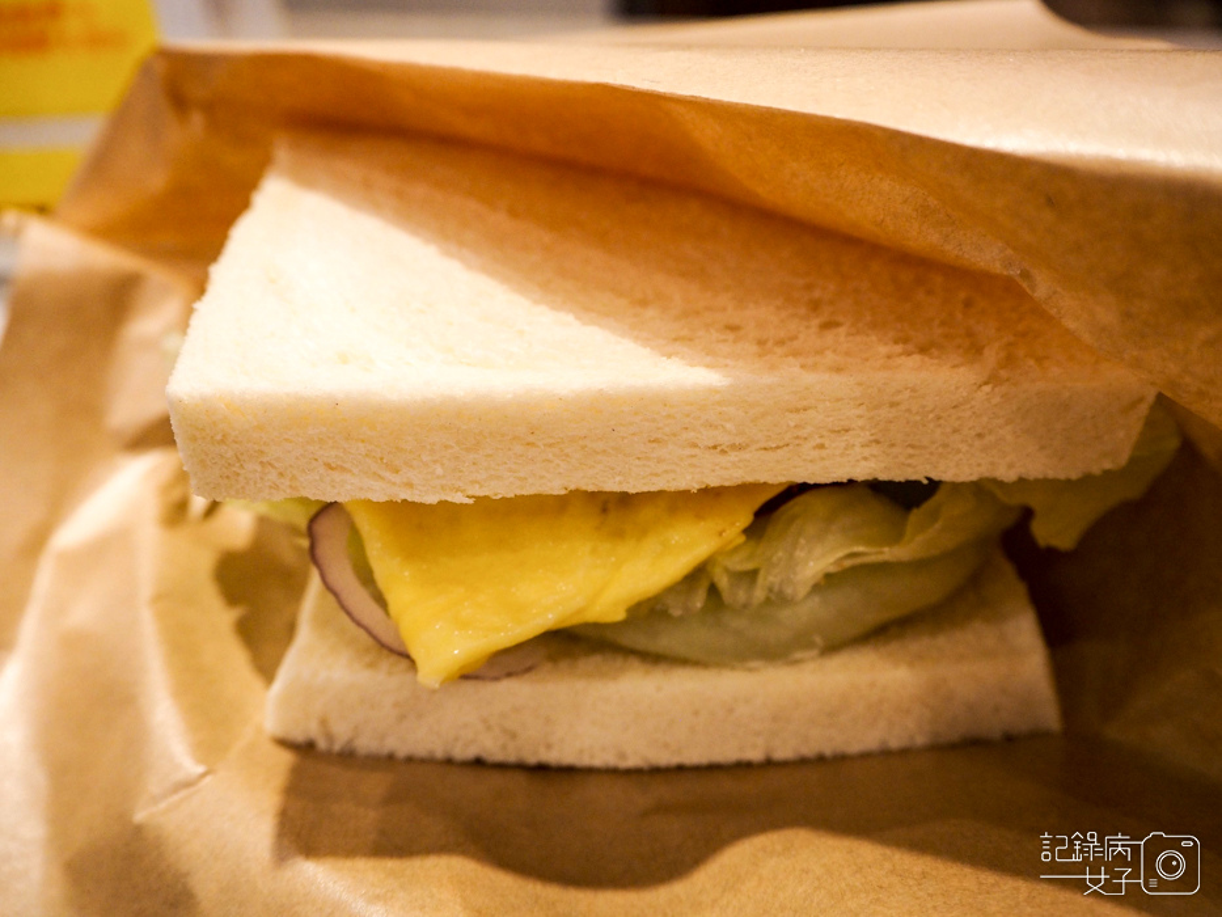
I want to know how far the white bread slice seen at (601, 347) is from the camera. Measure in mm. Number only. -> 136
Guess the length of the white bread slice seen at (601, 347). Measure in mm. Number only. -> 113
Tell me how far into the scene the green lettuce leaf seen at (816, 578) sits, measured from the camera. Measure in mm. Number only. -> 143
